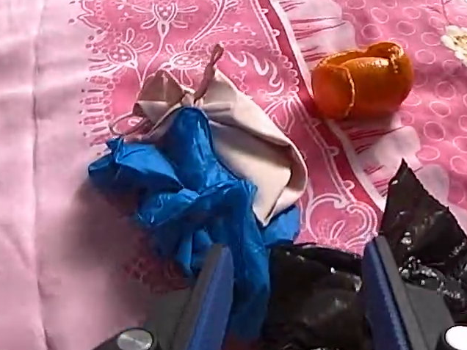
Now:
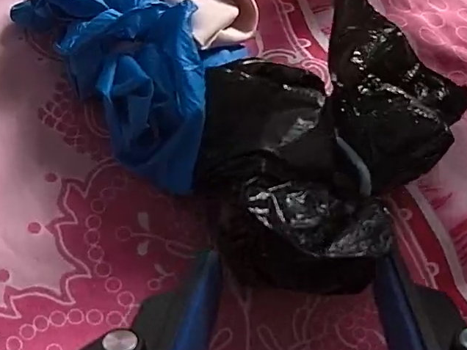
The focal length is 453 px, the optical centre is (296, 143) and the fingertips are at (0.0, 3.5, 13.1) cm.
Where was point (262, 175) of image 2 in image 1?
[297, 341]
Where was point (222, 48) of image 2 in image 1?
[279, 214]
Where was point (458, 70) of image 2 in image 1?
out of view
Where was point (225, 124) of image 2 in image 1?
[280, 295]
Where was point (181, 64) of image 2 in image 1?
[248, 246]
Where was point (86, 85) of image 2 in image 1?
[168, 254]
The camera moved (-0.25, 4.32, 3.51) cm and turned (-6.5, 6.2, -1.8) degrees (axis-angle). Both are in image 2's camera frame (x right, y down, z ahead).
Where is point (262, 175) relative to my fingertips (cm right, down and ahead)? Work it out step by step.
In image 1: (297, 341)
Lens distortion: too large to triangulate
Estimated depth ≈ 12.6 cm
Right of the camera = (x - centre x) × depth / focal length = (262 - 296) × 12.6 / 453 = -0.9 cm
Down from the camera = (y - centre y) × depth / focal length = (175 - 143) × 12.6 / 453 = 0.9 cm
Offset = (right, down, depth) - fingertips = (-0.9, 0.9, 12.6) - (0.0, 3.5, 13.1) = (-0.9, -2.6, -0.5) cm
Between the fingers? no
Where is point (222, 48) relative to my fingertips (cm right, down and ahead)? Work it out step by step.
In image 1: (279, 214)
Lens distortion: small
Without the rotation = (279, 214) rotated by (6.5, -6.2, 1.8) degrees = (229, 161)
Parallax in y = 161 - 48 = 113 px
Pixels from centre = 161 - 143 = 18 px
Depth = (focal length × move down - pixels from centre × move ahead) / parallax = (453 × 4.32 - 18 × 3.51) / 113 = (1956.96 - 63.18) / 113 = 1893.78 / 113 = 16.8 cm
Right of the camera = (x - centre x) × depth / focal length = (222 - 296) × 16.8 / 453 = -2.7 cm
Down from the camera = (y - centre y) × depth / focal length = (48 - 143) × 16.8 / 453 = -3.5 cm
Offset = (right, down, depth) - fingertips = (-2.7, -3.5, 16.8) - (0.0, 3.5, 13.1) = (-2.7, -7.0, 3.7) cm
Between the fingers? no
